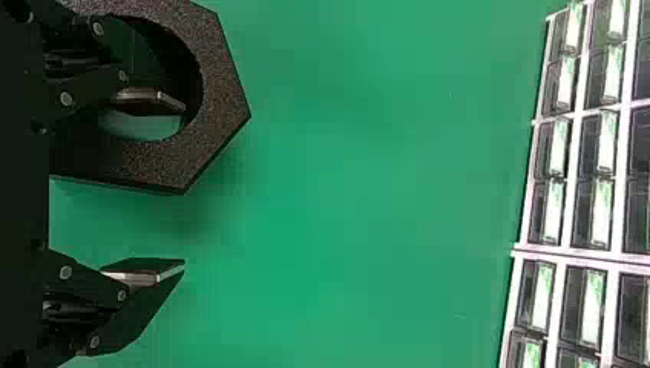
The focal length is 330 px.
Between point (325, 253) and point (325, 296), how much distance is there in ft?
0.115

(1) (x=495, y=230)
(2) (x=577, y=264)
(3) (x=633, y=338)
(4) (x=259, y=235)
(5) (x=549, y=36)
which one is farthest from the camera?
(5) (x=549, y=36)

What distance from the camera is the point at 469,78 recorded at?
0.370 meters

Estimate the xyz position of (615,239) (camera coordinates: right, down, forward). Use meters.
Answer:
(0.275, 0.050, 0.311)

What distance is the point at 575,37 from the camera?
401 millimetres

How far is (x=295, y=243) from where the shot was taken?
26.7 centimetres

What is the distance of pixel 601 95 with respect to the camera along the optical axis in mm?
360

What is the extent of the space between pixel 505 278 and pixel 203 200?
13.17 inches

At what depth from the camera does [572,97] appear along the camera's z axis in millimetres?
384

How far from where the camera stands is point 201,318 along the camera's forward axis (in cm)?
23.3

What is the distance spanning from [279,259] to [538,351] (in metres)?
0.275

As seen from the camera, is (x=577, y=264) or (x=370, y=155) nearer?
(x=370, y=155)

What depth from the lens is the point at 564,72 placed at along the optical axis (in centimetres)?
39.4

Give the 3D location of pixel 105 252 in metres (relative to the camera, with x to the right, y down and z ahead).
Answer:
(-0.143, 0.042, 0.212)

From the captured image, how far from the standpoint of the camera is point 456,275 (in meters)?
0.339

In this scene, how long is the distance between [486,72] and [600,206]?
0.184m

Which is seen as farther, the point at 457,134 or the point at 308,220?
the point at 457,134
